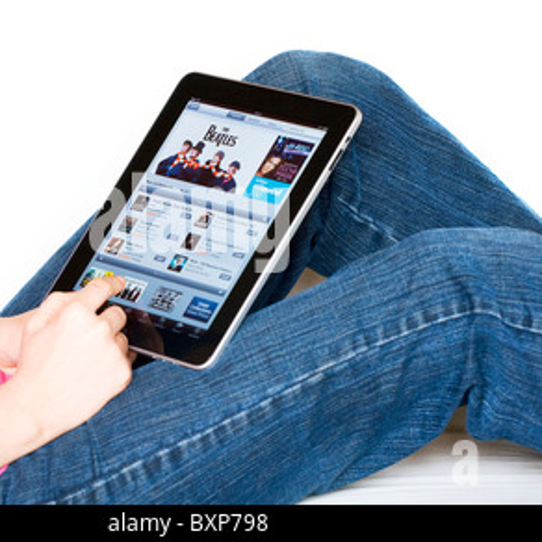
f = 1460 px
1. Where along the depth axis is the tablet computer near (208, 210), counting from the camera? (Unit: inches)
43.5
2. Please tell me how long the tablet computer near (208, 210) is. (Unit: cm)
22.0
